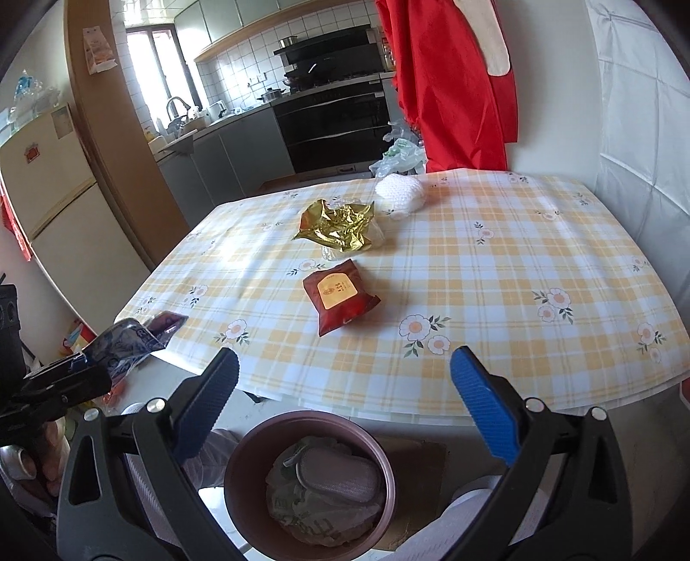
Question: Work out how far the oven at [332, 129] is from the camera's viewpoint.
Answer: 189.4 cm

Question: Does the red garment at [453, 77] appear closer to the camera than the checked tablecloth at [495, 281] in this picture?
Answer: No

Question: Determine whether the red snack packet at [339, 297] is positioned farther from the camera than the crumpled gold wrapper at [340, 228].
Answer: No

Question: Let me know the depth of the bin at [237, 457].
Answer: 32.6 cm

Question: What distance separates the surface at [368, 263] from the camera?
Answer: 43.0 cm

Question: Find which of the surface at [322, 93] and the surface at [419, 458] lies farther from the camera.
Answer: The surface at [322, 93]

